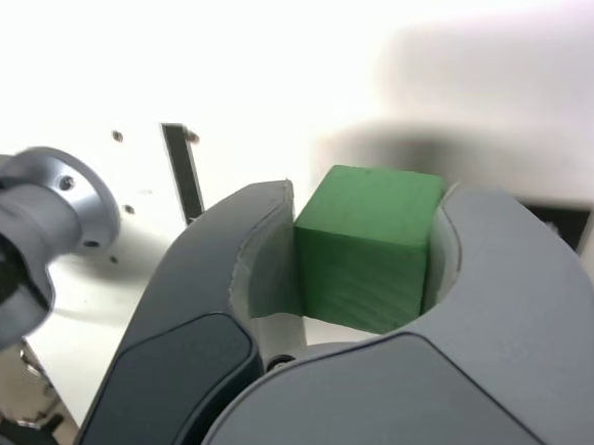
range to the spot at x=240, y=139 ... 10.9 in
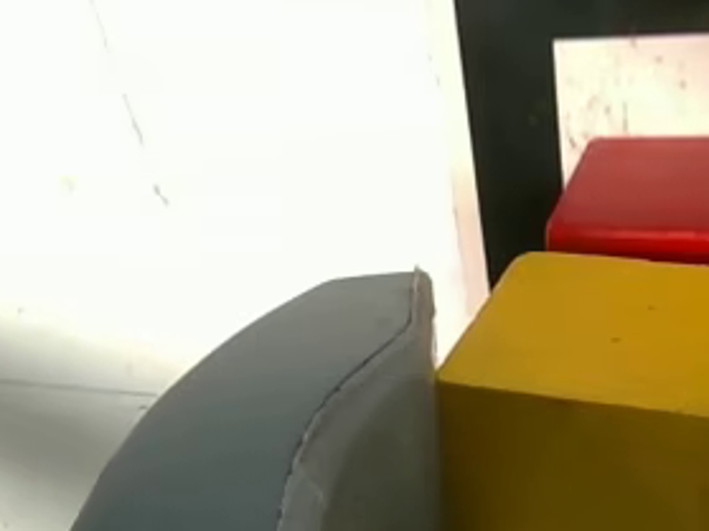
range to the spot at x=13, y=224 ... 10.3 in
